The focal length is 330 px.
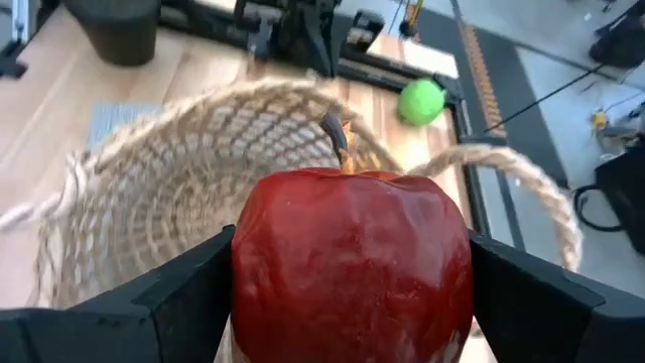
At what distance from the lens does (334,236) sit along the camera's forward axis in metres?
0.08

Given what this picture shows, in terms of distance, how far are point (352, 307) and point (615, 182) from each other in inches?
100.11

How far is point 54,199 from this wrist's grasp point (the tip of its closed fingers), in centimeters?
16.9

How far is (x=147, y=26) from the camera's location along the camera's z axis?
447 millimetres

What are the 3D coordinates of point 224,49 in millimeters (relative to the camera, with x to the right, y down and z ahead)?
(-167, -231, 562)

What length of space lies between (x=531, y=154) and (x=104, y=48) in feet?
7.31

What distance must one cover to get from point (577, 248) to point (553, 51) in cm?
342.5

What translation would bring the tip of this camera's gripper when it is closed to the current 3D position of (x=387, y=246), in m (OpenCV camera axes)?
(0.005, -0.004, -0.034)

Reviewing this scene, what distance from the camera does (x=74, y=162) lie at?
0.19 m

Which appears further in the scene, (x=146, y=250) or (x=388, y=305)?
(x=146, y=250)

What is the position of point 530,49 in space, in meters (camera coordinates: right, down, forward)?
(1.749, -1.110, 2.684)

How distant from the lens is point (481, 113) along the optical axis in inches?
80.70

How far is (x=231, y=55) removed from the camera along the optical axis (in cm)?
56.0

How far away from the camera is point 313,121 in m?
0.38

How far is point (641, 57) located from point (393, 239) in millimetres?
4071

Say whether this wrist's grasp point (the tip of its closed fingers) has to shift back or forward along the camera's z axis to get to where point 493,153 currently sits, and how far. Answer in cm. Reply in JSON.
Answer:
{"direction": "forward", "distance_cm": 7.2}

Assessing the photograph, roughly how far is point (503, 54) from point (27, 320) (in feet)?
9.96

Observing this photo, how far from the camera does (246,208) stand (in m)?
0.09

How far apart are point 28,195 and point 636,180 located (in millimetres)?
2573

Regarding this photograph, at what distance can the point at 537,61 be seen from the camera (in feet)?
8.61

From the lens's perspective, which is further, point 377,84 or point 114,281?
point 377,84

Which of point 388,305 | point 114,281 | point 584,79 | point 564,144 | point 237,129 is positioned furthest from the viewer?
point 584,79

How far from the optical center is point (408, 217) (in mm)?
80

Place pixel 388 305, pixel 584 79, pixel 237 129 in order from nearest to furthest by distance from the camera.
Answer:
pixel 388 305 < pixel 237 129 < pixel 584 79

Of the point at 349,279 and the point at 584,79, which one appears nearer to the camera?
the point at 349,279

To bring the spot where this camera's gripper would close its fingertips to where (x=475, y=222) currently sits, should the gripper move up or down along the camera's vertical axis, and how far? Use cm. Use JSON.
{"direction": "down", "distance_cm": 4.7}

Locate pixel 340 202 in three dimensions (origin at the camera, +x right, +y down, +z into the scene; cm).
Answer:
(0.5, 0.4, 7.8)
